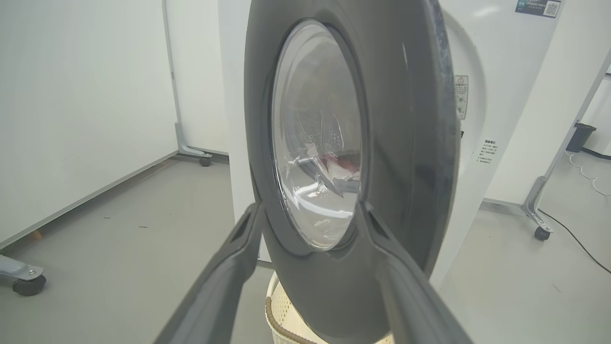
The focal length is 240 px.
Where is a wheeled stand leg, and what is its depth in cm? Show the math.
Position in the image: (531, 204)
Edges: (532, 186), (539, 239)
Span in the image = sqrt((539 - 532)^2 + (239 - 186)^2) = 53 px
True span ≈ 21.3 cm
Distance from the camera = focal length * true span / span in the image = 240 * 21.3 / 53 = 96.5 cm
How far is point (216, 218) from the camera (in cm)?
82.9
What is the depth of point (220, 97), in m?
1.03
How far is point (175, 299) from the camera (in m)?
0.54
